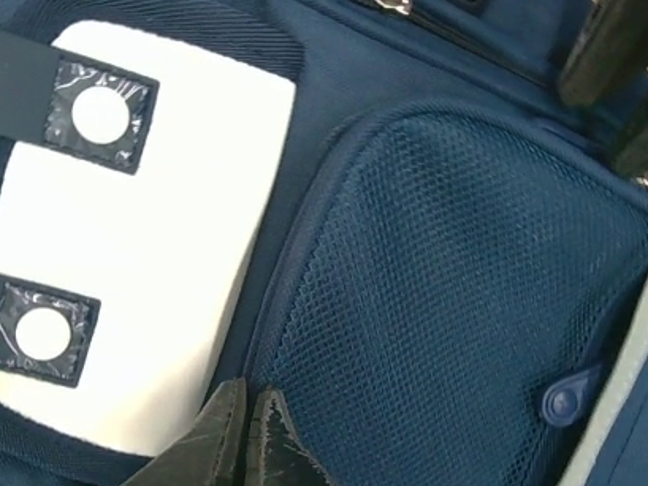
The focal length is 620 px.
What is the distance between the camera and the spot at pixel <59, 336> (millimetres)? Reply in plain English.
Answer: From the look of it, the spot at pixel <59, 336> is 142 mm from the camera.
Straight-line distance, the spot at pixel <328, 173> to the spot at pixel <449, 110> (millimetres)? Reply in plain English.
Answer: Measured in 3D, the distance from the spot at pixel <328, 173> to the spot at pixel <449, 110> is 34 mm.
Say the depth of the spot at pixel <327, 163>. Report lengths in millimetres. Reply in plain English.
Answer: The picture puts the spot at pixel <327, 163> at a depth of 152 mm.
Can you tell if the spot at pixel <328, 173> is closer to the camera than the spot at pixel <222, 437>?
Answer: no
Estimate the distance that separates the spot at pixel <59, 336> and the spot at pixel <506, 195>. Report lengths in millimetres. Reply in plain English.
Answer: The direct distance between the spot at pixel <59, 336> and the spot at pixel <506, 195> works out to 117 mm.
